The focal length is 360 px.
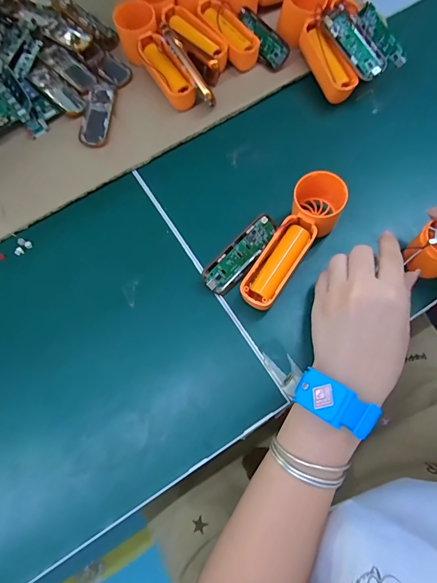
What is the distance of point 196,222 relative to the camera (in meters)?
0.356

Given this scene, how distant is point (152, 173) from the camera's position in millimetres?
367

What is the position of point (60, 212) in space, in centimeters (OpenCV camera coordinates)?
(-15.6, -7.8, 35.3)

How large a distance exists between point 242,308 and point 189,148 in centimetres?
18.1

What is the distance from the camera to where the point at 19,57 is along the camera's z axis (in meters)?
0.410

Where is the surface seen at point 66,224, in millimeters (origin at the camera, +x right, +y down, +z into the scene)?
(-149, -66, 352)

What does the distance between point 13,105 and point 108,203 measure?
155mm

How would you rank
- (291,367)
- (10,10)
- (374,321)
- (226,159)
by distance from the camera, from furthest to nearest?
(10,10)
(226,159)
(291,367)
(374,321)

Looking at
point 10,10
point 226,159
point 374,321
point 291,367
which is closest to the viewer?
point 374,321

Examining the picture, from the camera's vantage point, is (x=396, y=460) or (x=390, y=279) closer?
(x=390, y=279)

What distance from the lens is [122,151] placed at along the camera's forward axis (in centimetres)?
37.2

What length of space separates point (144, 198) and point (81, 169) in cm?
7.3

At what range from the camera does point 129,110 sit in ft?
1.274

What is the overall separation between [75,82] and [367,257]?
14.29 inches

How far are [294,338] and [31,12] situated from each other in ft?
1.637

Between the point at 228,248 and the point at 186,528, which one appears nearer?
the point at 228,248

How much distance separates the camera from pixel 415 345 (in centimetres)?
46.5

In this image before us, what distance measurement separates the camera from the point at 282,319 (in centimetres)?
31.5

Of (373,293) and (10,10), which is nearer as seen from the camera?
(373,293)

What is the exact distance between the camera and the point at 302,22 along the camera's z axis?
0.375 metres

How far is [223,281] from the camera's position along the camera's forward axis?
31.9cm

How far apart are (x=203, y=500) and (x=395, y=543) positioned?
0.216 metres

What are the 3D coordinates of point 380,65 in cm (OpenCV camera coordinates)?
(16.4, -23.0, 36.3)
